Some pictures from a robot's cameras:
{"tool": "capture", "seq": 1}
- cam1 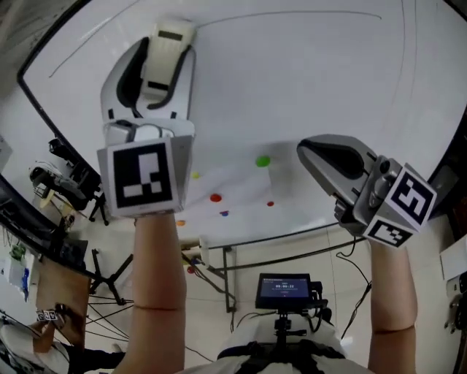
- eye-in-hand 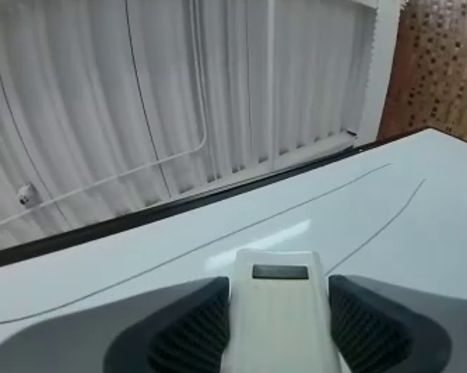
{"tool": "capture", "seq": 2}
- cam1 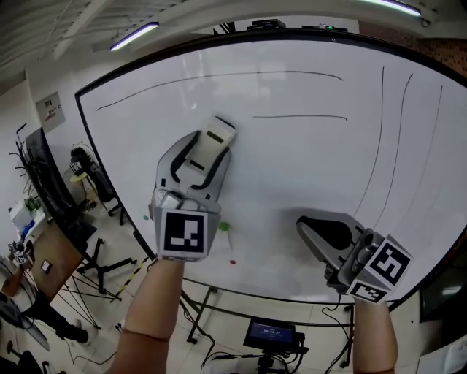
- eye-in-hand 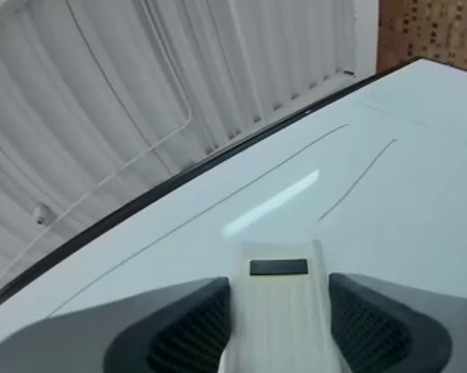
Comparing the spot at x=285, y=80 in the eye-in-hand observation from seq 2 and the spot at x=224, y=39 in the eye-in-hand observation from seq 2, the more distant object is the spot at x=285, y=80 in the eye-in-hand observation from seq 2.
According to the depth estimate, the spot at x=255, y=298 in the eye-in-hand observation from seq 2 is 0.1 m from the camera.
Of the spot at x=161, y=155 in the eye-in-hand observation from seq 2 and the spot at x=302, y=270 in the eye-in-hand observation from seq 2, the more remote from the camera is the spot at x=161, y=155 in the eye-in-hand observation from seq 2.
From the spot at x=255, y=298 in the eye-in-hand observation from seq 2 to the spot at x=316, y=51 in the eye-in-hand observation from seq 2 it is 2.4 m.
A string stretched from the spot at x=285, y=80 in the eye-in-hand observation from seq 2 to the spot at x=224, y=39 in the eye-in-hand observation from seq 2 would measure 0.8 m.
